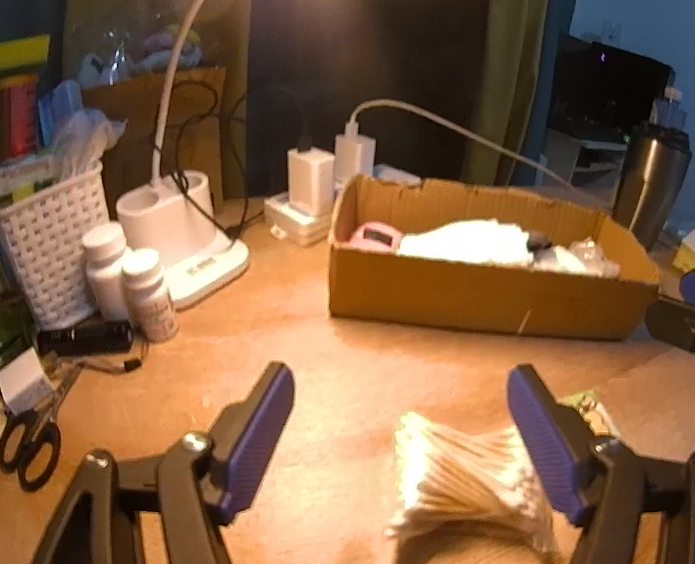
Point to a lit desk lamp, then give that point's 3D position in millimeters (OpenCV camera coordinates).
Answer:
(184, 225), at (-141, -47, 292)

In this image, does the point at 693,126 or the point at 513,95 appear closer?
the point at 513,95

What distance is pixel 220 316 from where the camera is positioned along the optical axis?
0.27 metres

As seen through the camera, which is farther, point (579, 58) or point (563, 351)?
point (579, 58)

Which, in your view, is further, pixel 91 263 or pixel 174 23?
pixel 174 23

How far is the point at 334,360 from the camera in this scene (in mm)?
243

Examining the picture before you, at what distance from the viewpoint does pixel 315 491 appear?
169mm

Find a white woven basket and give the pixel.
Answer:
(49, 243)

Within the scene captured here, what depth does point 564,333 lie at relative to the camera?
9.91 inches

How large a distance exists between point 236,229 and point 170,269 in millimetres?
90

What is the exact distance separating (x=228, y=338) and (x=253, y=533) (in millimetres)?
140

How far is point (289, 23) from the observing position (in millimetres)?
577

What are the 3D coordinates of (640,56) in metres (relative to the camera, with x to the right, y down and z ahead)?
(1.316, -1.070, 1.054)

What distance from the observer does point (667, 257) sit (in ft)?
1.19

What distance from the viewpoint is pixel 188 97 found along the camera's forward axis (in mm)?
291

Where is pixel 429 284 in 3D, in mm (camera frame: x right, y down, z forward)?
(54, 2, 238)

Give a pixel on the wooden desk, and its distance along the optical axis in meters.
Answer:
(340, 345), 0.255 meters

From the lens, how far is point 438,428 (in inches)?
6.80

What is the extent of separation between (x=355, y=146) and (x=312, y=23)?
430 mm

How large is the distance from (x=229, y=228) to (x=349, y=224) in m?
0.13
